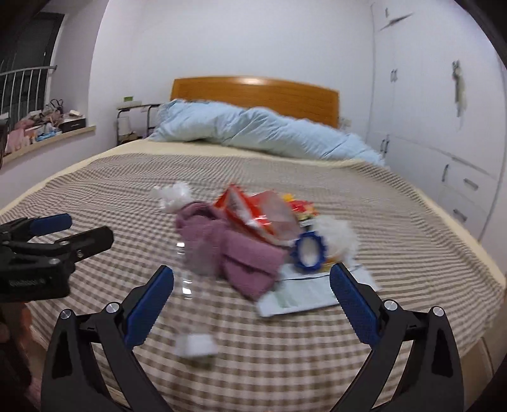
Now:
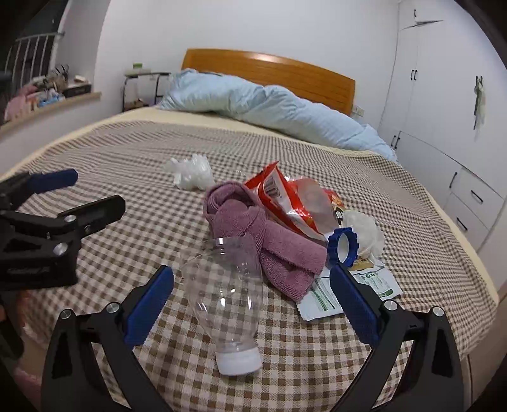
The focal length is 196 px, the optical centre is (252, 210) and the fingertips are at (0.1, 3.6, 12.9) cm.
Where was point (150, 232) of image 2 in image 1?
[136, 248]
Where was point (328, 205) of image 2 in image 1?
[290, 213]
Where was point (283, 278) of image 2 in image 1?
[242, 279]
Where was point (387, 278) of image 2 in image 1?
[364, 277]
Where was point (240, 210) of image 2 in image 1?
[202, 223]
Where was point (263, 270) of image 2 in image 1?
[224, 273]
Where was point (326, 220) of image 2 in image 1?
[291, 227]
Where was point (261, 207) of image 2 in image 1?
[223, 220]
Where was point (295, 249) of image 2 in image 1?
[251, 254]
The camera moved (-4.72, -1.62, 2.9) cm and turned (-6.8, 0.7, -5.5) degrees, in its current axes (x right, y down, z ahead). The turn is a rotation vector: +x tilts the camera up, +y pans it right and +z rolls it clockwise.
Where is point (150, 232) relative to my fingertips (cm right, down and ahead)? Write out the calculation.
Same point in image 1: (136, 248)
Lens distortion: too large to triangulate
Depth by eye ≈ 20.5 cm
Right of the camera ≈ -11.9 cm
Down from the camera ≈ 2.6 cm
From the fingertips = (right, down, depth) - fingertips = (-11.9, 2.6, 20.5) - (0.1, 3.6, 12.9) = (-12.0, -1.0, 7.6) cm
Would closing now pinch that exact spot? no
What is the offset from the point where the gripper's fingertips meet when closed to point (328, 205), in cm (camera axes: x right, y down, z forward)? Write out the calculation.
Same point in image 1: (290, 213)
Lens distortion: too large to triangulate
Depth by eye ≈ 23.5 cm
Right of the camera ≈ 9.7 cm
Down from the camera ≈ -0.6 cm
From the fingertips = (right, down, depth) - fingertips = (9.7, -0.6, 23.5) - (0.1, 3.6, 12.9) = (9.6, -4.2, 10.6) cm
Would closing now pinch that exact spot? no
